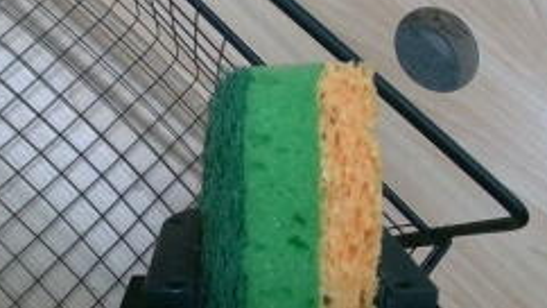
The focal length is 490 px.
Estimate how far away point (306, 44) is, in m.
0.249
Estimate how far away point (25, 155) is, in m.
0.218
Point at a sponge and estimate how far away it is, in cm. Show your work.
Pixel: (292, 175)
Endpoints: (203, 274), (373, 275)
Size in the image = sqrt((373 - 203)^2 + (275 - 274)^2) = 170 px
True size ≈ 2.5 cm
Distance = focal length * true size / size in the image = 490 * 2.5 / 170 = 7.2 cm
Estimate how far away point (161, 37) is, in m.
0.236
